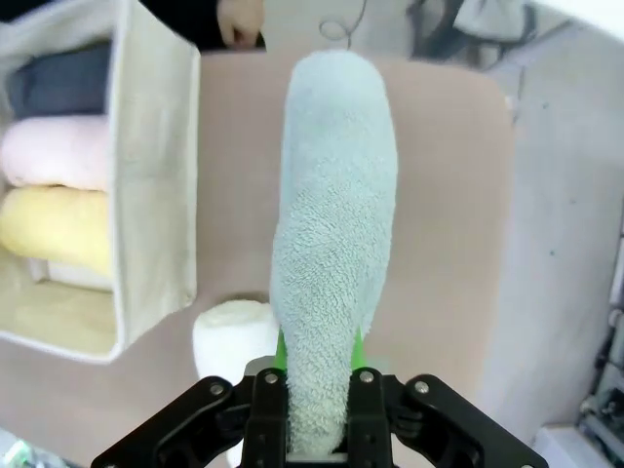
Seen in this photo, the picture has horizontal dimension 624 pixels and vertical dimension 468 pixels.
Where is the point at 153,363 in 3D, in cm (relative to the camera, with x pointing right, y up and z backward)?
(-19.1, -14.5, -38.0)

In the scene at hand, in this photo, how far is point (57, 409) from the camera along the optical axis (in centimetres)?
40.3

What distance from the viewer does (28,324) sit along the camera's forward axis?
248mm

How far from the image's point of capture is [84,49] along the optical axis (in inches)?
9.90

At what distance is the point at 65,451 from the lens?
16.47 inches

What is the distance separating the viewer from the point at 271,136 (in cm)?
33.5

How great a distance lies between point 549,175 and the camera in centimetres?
119.4

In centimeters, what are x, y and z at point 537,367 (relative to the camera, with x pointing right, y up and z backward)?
(103.2, -56.9, -132.4)

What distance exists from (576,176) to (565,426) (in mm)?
1285

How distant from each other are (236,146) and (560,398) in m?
1.888

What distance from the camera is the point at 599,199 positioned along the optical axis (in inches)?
47.29

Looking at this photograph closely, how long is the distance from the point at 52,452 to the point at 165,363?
37.2 cm

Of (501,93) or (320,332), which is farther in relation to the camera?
(501,93)

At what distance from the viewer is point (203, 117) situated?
33.2 centimetres

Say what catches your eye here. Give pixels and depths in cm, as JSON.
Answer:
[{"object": "yellow towel", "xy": [53, 226], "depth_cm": 27.8}]

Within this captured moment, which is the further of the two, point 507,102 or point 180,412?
point 507,102

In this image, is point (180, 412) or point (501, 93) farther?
point (501, 93)

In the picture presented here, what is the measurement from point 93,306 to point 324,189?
30.3 centimetres
